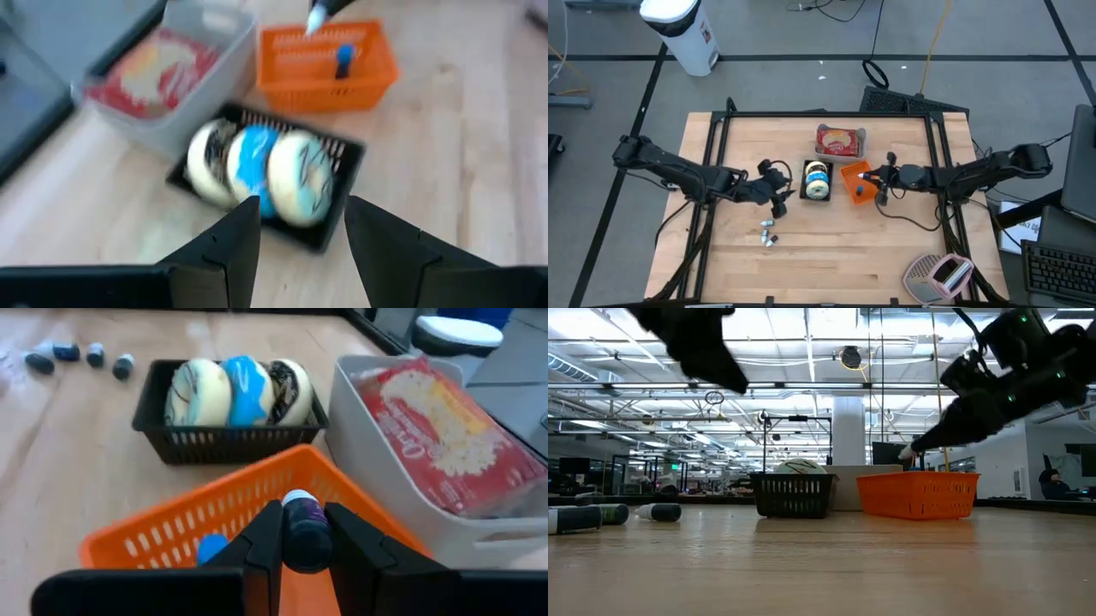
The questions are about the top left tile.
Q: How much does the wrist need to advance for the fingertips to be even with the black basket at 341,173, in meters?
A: approximately 0.152 meters
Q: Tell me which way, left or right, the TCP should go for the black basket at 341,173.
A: right
